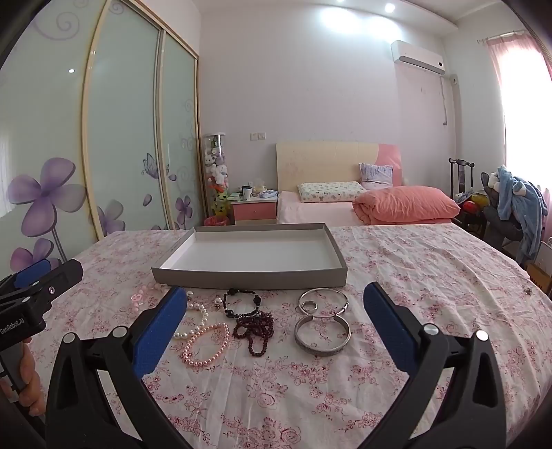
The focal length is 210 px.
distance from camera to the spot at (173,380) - 16.0 cm
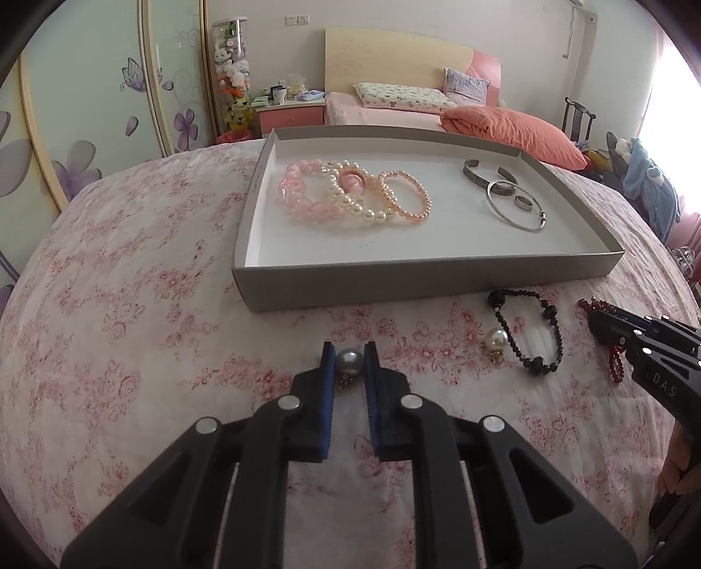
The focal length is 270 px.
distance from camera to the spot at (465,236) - 19.1 cm
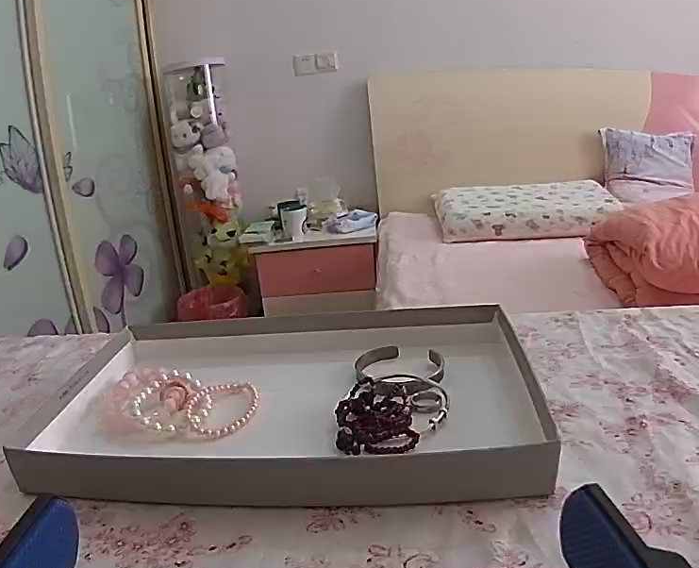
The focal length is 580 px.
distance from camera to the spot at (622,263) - 139.2 cm
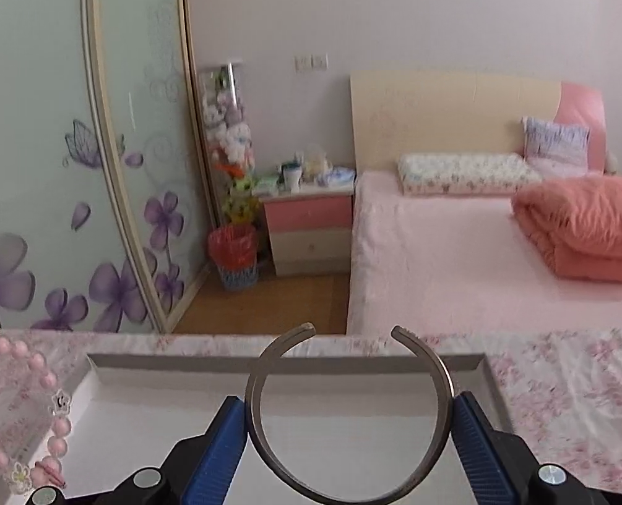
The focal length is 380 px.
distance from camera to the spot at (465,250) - 111.7 cm
